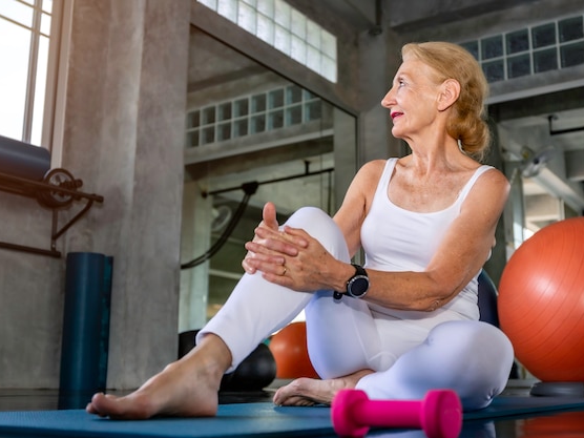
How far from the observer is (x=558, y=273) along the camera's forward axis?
9.29ft

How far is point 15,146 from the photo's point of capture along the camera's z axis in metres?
3.35

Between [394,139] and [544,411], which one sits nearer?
[544,411]

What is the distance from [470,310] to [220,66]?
3.84m

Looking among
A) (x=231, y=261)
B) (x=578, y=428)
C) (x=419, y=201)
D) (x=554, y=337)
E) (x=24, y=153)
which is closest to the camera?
(x=578, y=428)

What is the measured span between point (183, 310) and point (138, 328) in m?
1.59

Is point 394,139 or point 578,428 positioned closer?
point 578,428

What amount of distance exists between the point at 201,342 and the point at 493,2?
531cm

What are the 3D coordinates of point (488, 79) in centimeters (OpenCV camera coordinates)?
(166, -118, 608)

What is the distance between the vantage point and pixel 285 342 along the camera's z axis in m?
4.43

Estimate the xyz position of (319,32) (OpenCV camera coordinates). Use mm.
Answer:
(238, -1601, 6177)

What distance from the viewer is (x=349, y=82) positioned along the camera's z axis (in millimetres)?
6454

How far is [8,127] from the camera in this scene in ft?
12.3

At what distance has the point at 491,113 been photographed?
20.6ft

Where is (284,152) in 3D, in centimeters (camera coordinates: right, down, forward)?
(-7, -55, 600)

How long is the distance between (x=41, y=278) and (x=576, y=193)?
4.22 metres

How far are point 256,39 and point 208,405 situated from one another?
14.9ft

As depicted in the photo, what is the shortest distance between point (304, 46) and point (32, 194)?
119 inches

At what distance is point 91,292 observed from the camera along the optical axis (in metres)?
3.58

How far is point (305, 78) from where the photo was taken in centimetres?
591

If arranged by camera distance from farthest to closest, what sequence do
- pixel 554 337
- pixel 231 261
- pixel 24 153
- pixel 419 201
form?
pixel 231 261 → pixel 24 153 → pixel 554 337 → pixel 419 201

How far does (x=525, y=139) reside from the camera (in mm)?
6256

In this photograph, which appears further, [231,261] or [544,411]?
[231,261]
